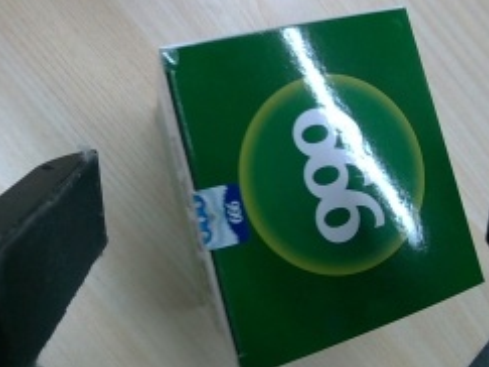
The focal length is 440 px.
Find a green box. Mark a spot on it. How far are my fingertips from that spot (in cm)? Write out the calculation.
Where the fingertips would meet: pixel (289, 164), depth ≈ 11.2 cm
Green box: pixel (316, 174), depth ≈ 11.6 cm
Forward = object depth - fingertip depth = 11.6 - 11.2 = 0.4 cm
Right of the fingertips ≈ 0.8 cm
Down from the fingertips ≈ 0.3 cm
Total distance = √(forward² + right² + down²) = √(0.4² + 0.8² + 0.3²) = 0.9 cm
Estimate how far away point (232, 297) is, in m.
0.11
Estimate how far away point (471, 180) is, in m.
0.22
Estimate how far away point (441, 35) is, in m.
0.22
